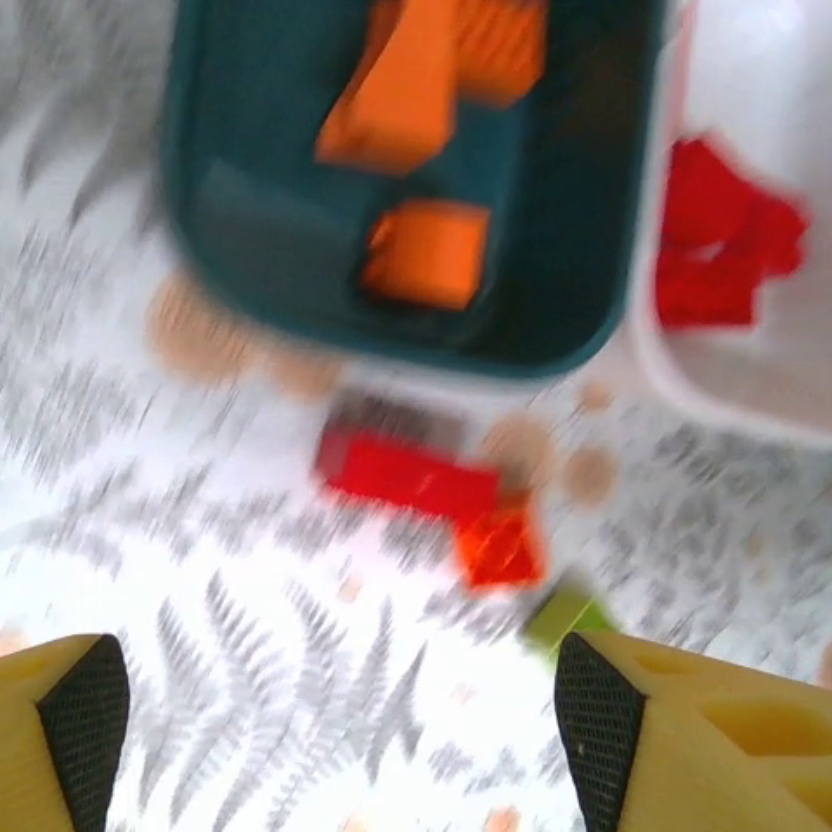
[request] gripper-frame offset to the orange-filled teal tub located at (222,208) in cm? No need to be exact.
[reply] left: 4 cm / up: 3 cm / forward: 18 cm
